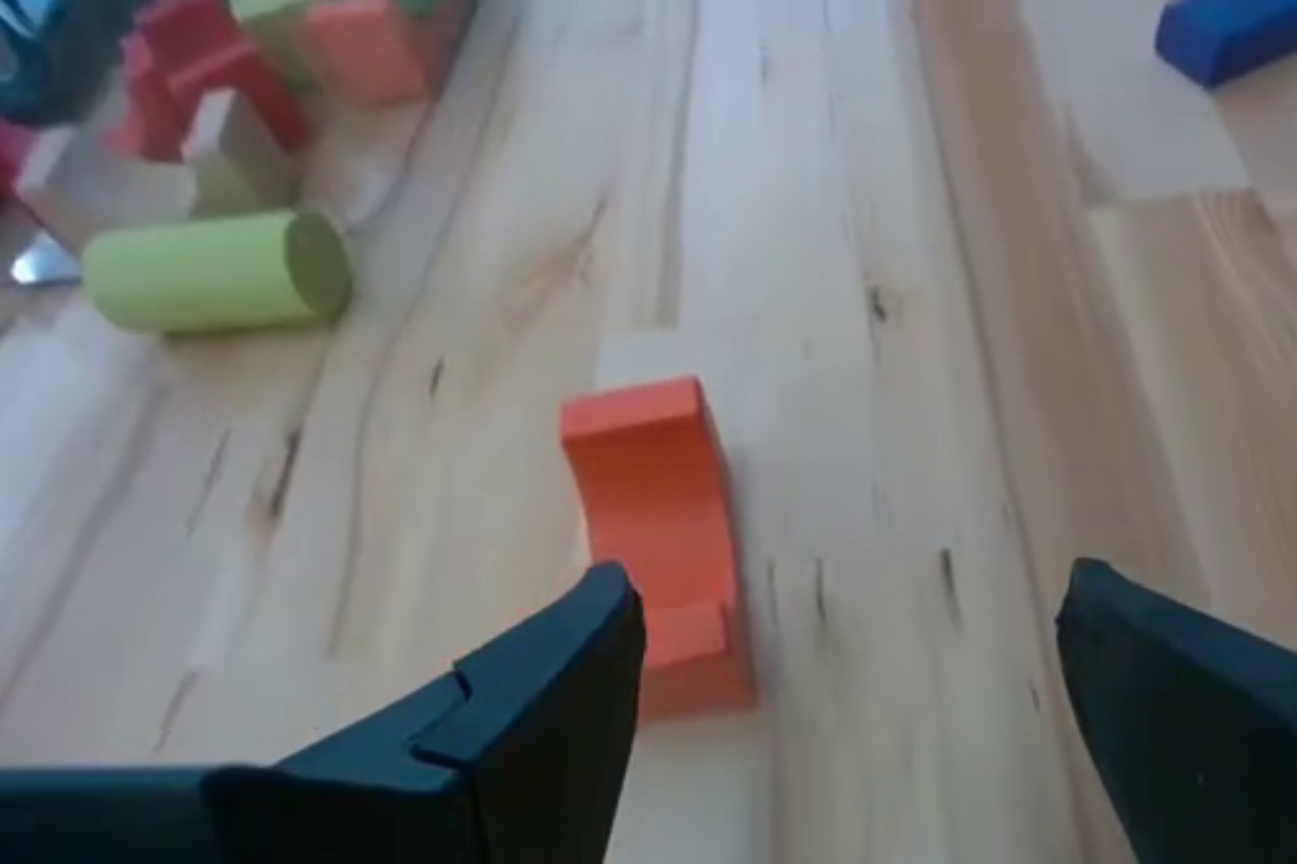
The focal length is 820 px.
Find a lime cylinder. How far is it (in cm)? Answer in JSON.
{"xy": [226, 274], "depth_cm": 21.8}
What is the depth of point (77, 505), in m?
0.209
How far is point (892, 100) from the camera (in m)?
0.255
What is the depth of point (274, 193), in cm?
25.9
